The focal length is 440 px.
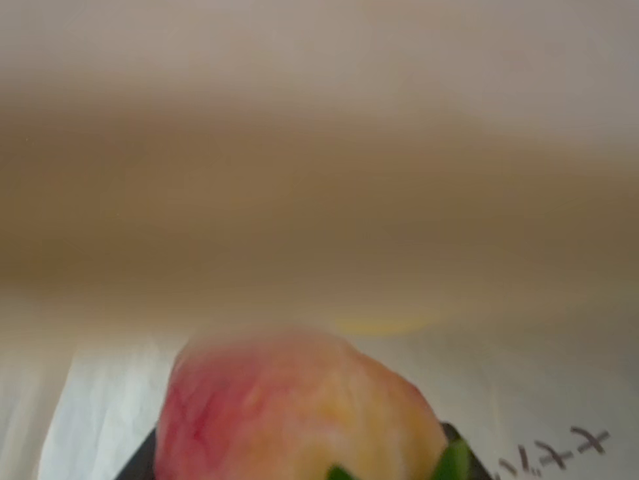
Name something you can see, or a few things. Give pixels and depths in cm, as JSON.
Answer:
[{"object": "red fruit", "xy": [256, 453], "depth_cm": 6.8}]

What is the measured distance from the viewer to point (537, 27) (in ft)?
0.54

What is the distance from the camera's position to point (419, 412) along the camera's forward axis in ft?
0.26

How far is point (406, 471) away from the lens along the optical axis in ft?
0.24

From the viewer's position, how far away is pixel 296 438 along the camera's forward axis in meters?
0.07

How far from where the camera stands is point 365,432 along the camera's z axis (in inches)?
2.85
